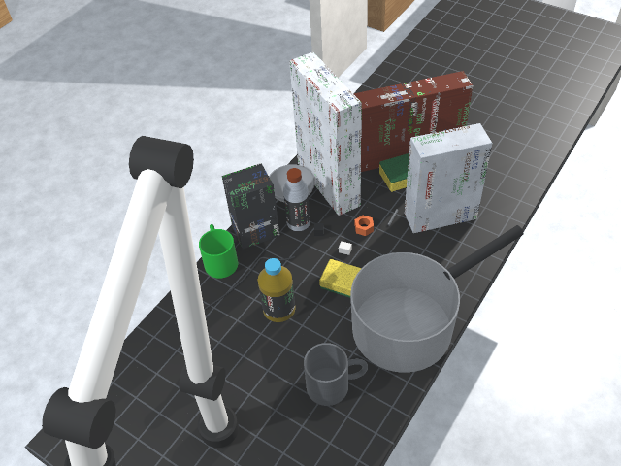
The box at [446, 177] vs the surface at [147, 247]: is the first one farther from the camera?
yes
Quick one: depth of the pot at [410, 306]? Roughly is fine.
1.4 m
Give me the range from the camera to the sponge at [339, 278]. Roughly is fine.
1.4 m
